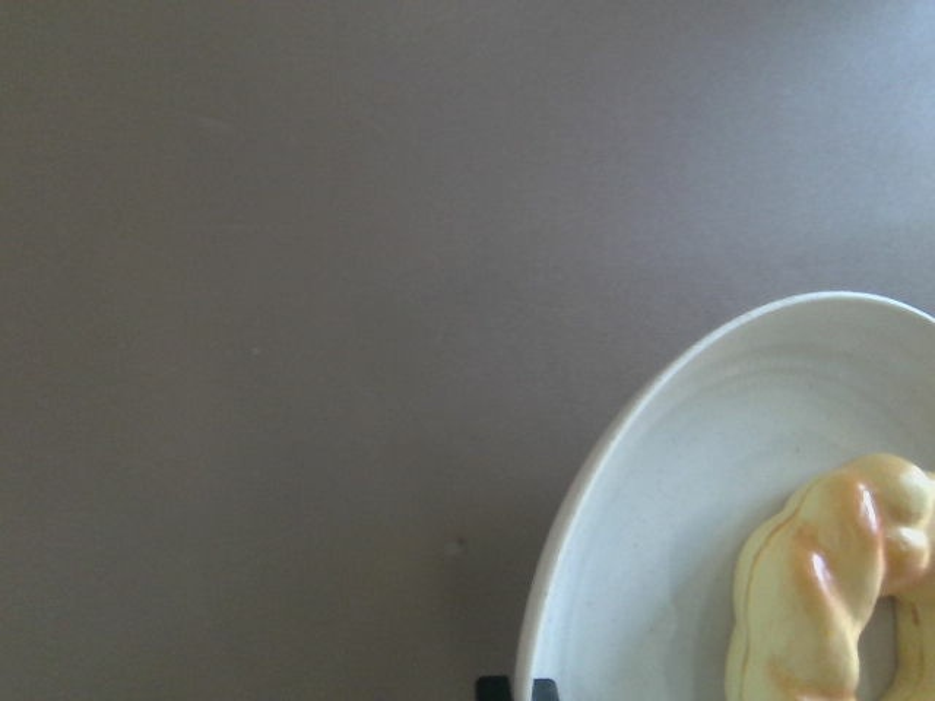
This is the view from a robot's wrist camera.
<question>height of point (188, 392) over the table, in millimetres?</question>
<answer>0</answer>
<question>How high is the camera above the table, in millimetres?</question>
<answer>174</answer>
